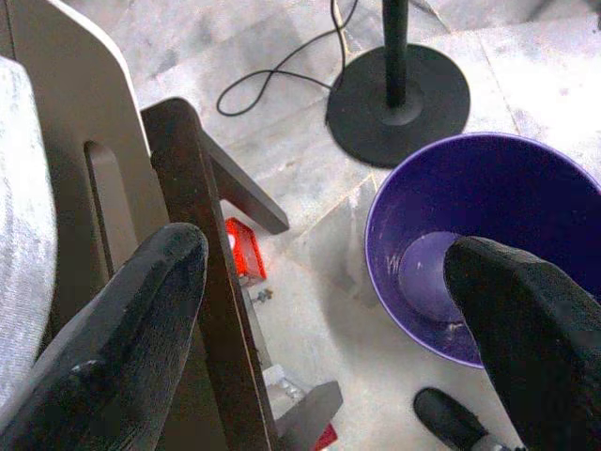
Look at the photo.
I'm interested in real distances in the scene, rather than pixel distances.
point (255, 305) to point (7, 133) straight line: 65.7cm
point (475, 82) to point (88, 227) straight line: 81.4cm
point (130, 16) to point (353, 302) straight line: 94.6cm
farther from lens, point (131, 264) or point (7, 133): point (7, 133)
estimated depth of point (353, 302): 73.9cm
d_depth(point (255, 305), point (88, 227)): 58.5cm
